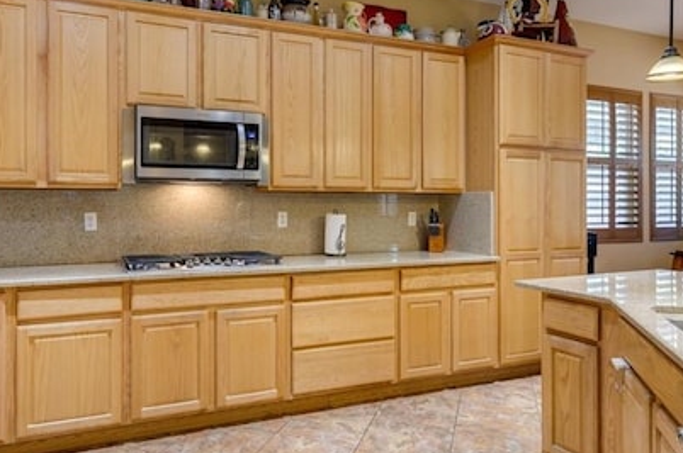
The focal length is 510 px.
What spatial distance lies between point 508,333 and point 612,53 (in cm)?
304

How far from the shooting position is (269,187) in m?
3.24

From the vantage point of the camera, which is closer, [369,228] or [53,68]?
[53,68]

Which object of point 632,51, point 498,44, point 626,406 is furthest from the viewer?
point 632,51

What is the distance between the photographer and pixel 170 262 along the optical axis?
2.82 meters

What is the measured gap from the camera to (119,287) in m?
2.56

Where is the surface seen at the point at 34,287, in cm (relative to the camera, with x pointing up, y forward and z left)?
(-30, 234, 151)

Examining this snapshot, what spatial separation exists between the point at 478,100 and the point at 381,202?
1.04m

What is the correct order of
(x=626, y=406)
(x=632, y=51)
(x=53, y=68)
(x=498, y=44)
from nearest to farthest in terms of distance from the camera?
1. (x=626, y=406)
2. (x=53, y=68)
3. (x=498, y=44)
4. (x=632, y=51)

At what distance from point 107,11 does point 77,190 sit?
107 cm

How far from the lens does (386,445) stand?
2839 millimetres

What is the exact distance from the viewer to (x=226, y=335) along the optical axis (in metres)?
2.87

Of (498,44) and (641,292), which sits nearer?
(641,292)

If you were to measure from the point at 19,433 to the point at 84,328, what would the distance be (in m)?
0.57

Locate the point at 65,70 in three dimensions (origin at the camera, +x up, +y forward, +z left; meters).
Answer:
(0.86, 2.57, 1.52)

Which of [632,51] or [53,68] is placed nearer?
[53,68]

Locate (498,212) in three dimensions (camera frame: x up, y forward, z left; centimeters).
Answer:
(11, 381, -110)

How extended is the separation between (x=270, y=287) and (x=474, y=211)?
1.78 metres

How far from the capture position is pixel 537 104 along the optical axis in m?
3.93

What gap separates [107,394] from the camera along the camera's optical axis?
2554 mm

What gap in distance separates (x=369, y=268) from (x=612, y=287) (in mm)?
1347

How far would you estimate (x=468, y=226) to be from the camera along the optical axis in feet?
13.2

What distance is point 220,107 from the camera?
3.02m
